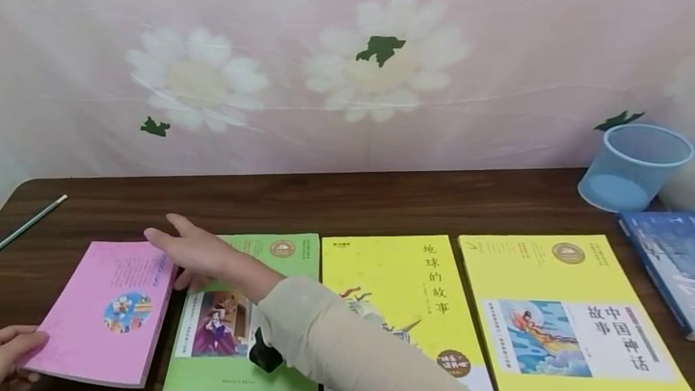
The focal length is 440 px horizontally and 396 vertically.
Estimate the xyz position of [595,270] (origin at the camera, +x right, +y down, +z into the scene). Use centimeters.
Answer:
(27.9, 9.7, 58.7)

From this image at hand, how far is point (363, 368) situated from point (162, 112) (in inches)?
18.17

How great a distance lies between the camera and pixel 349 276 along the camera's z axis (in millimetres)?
577

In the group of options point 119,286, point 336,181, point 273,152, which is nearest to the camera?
point 119,286

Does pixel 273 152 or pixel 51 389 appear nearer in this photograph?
pixel 51 389

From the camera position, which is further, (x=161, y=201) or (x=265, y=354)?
(x=161, y=201)

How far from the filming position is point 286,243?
0.60 metres

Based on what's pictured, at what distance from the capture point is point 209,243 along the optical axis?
46.9 centimetres

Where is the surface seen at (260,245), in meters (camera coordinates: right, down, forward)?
(-0.118, 0.076, 0.593)

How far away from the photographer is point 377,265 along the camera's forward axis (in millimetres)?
589

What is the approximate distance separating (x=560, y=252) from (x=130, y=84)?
1.964ft

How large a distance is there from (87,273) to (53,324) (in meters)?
0.08

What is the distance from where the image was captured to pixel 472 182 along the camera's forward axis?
74.0cm

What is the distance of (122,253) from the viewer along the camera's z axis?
54.2 cm

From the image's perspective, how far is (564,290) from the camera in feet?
1.85

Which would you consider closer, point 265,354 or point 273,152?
point 265,354

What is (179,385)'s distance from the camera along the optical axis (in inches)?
17.86

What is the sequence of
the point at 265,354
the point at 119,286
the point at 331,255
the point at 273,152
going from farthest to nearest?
the point at 273,152
the point at 331,255
the point at 119,286
the point at 265,354

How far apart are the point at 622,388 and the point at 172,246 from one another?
0.47m

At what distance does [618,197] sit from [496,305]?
0.27 metres

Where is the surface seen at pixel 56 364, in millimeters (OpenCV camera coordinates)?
(-300, 196, 411)

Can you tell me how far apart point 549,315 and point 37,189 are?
0.79m

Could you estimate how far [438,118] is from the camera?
0.63m
